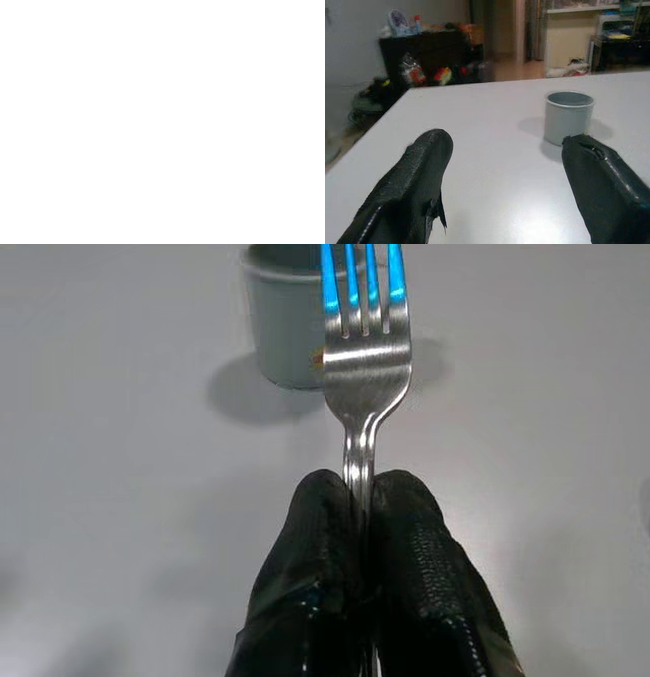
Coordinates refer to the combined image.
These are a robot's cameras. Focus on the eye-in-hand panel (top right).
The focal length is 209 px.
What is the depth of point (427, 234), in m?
0.076
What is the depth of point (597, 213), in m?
0.072
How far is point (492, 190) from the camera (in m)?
0.290
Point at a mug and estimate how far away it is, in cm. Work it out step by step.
Position in the image: (569, 117)
Edges: (545, 117), (590, 120)
Apparent size = sqrt((590 - 545)^2 + (120 - 117)^2) = 45 px
Real size: about 7.6 cm
Depth = focal length * real size / apparent size = 209 * 7.6 / 45 = 35.3 cm
